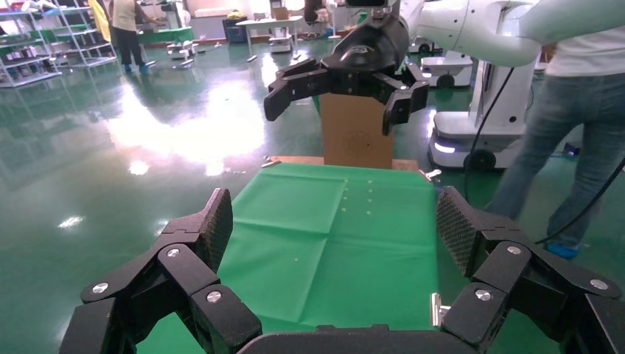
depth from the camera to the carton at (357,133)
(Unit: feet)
Roughly 5.3 ft

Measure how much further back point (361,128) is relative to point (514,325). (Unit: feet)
Roughly 1.1 ft

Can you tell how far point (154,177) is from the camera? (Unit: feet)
Roughly 7.9 ft

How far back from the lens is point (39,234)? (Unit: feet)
Roughly 6.2 ft

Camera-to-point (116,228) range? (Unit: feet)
Roughly 6.3 ft

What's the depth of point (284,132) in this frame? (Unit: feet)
Roughly 9.9 ft

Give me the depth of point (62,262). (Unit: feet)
Roughly 5.6 ft

